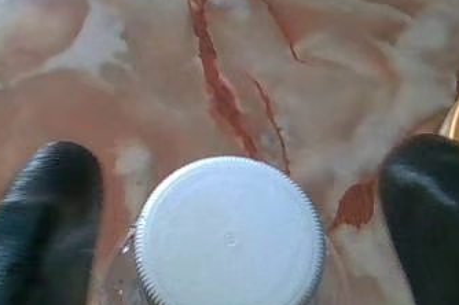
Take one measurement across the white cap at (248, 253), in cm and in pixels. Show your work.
True span: about 2.7 cm
Endpoints: (136, 253), (323, 253)
Span in the image = 323 - 136 = 187 px
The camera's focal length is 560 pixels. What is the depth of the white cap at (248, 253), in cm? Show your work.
Depth = focal length * true span / span in the image = 560 * 2.7 / 187 = 8.1 cm
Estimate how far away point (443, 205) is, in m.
0.086
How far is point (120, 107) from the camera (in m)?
0.246
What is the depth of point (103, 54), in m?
0.260
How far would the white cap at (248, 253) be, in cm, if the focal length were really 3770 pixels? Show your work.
Depth = focal length * true span / span in the image = 3770 * 2.7 / 187 = 54.4 cm
